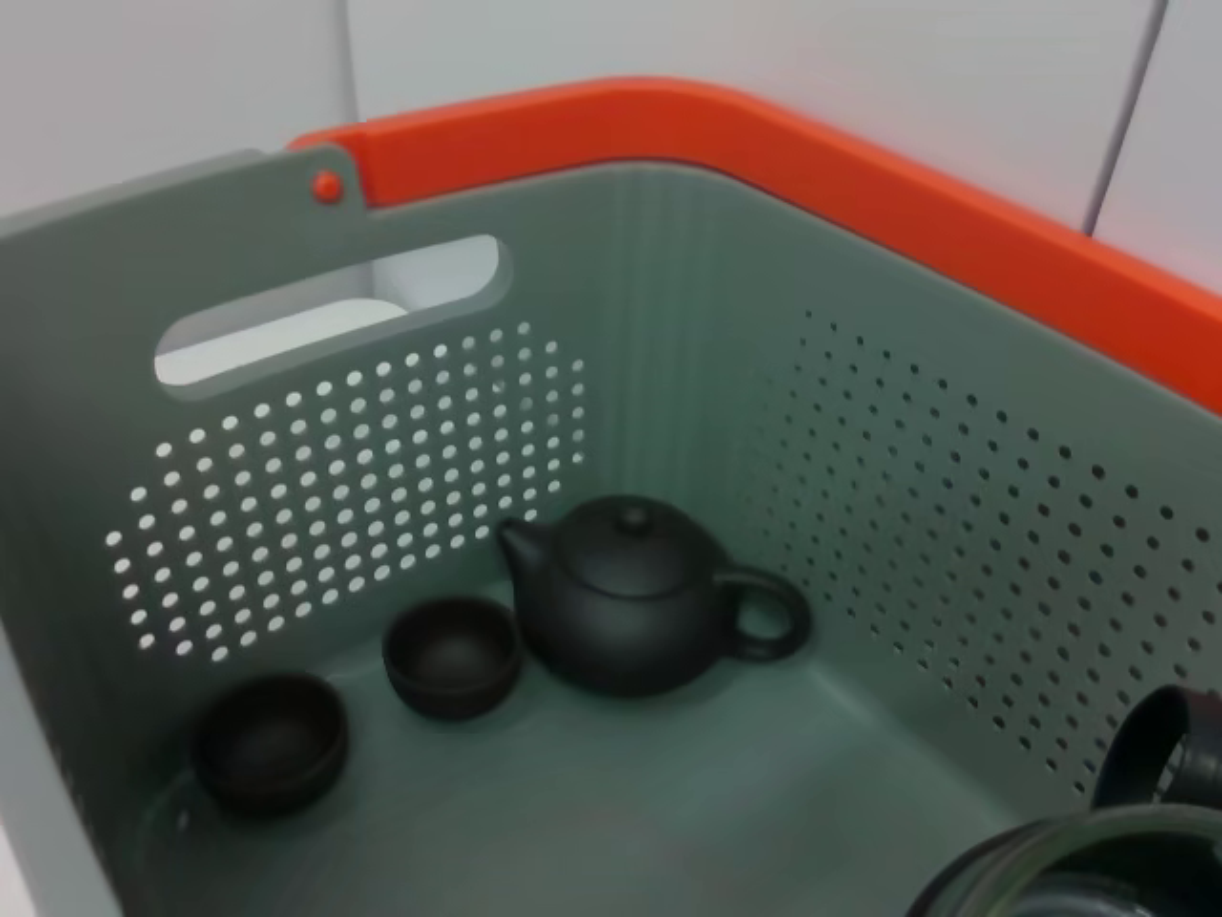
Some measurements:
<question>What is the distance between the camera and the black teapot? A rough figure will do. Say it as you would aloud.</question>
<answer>forty centimetres</answer>
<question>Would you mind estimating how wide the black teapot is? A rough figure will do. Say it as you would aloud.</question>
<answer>nine centimetres</answer>
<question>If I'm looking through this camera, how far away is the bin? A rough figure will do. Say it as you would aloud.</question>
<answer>thirty-six centimetres</answer>
